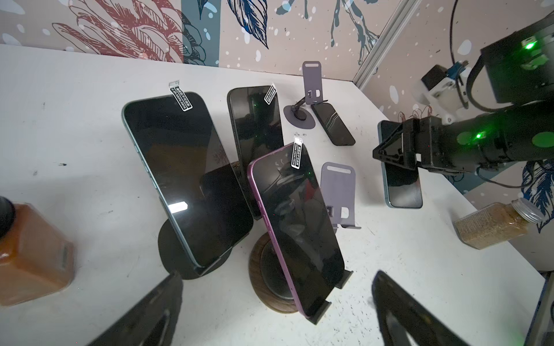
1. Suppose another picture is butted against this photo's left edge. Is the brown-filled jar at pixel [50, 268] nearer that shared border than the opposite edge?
yes
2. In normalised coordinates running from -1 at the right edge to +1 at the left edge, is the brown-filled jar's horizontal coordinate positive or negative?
positive
